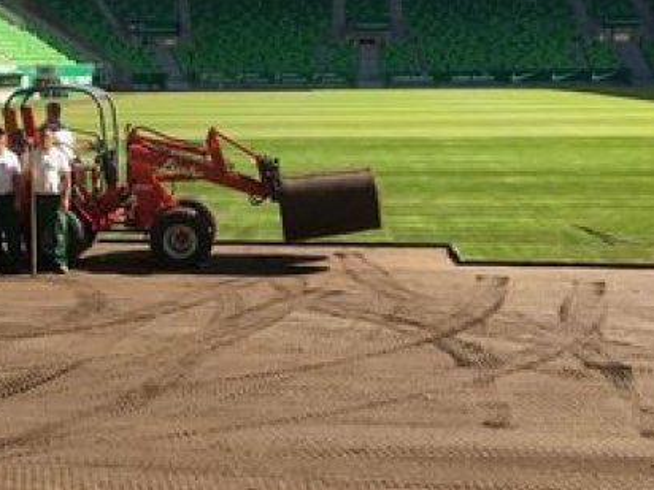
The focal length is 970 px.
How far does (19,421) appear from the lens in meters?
6.22

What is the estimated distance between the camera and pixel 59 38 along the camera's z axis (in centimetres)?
6646

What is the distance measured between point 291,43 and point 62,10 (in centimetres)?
1784

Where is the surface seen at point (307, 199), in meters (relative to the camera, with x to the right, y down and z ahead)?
(-0.23, -0.52, 10.98)

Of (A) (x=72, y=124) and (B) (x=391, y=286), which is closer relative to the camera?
(B) (x=391, y=286)

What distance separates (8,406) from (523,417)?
343cm

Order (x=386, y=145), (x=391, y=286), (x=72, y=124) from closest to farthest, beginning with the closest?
(x=391, y=286)
(x=386, y=145)
(x=72, y=124)

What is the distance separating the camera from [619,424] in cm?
654

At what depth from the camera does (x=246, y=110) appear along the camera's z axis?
40.0 metres

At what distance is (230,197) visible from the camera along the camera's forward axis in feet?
52.5

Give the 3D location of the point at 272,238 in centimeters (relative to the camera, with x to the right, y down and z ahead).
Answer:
(-72, -9, 1271)

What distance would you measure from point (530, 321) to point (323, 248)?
12.7 feet

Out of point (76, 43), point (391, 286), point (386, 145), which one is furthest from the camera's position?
point (76, 43)

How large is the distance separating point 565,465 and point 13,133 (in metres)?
7.35

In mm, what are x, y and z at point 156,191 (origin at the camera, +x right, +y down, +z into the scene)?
(-1991, -629, 11158)

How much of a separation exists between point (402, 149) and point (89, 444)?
1782cm

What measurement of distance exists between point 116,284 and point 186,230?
1.18m

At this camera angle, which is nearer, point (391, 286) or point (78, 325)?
point (78, 325)

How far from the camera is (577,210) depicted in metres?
14.8

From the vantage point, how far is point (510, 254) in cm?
1176

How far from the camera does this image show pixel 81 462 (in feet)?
18.5

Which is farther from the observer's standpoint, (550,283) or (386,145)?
(386,145)

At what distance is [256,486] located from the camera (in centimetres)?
544
